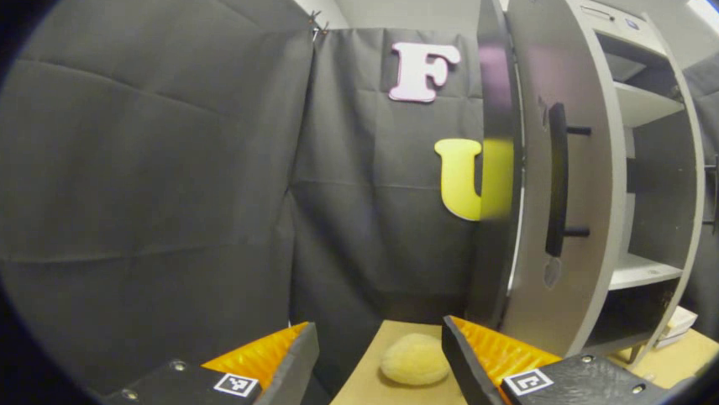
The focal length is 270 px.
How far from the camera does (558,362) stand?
6.6 cm

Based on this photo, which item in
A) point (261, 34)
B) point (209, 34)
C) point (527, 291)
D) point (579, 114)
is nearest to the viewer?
point (579, 114)

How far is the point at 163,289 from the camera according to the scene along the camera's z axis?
47.9 centimetres

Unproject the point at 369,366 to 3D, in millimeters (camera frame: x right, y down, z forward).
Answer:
(18, 505, 600)

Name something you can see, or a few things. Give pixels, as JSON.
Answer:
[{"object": "black bar handle", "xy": [557, 180]}]

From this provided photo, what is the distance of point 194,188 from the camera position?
22.94 inches

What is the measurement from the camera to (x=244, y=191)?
2.443 ft

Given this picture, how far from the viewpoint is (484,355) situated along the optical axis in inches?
3.64

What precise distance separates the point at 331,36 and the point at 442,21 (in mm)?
2088

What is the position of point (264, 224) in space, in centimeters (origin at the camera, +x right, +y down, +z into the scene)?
(-30.6, 8.3, 82.3)

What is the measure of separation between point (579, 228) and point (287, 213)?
88.0cm

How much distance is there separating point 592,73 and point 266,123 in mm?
869

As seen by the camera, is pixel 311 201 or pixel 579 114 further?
pixel 311 201

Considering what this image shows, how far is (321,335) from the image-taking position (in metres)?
0.97

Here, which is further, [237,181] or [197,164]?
[237,181]

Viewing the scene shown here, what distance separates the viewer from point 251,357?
96 mm

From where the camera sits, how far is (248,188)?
2.485ft

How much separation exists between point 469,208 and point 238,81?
875 millimetres
